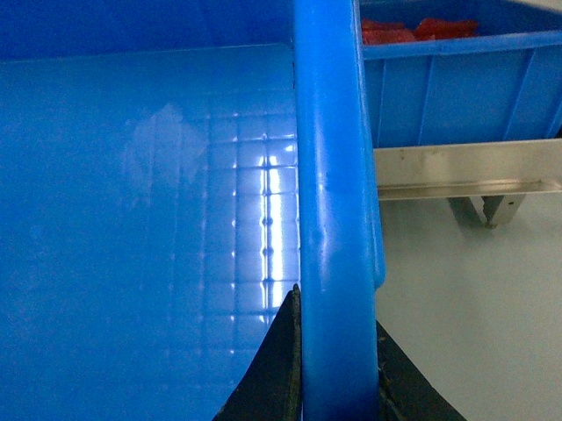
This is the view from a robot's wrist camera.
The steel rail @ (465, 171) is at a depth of 23.1 inches.
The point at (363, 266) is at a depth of 3.0 inches.
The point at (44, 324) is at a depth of 9.3 inches.
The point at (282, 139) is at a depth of 10.4 inches.
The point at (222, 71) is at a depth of 10.9 inches.
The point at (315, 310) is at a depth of 2.9 inches.
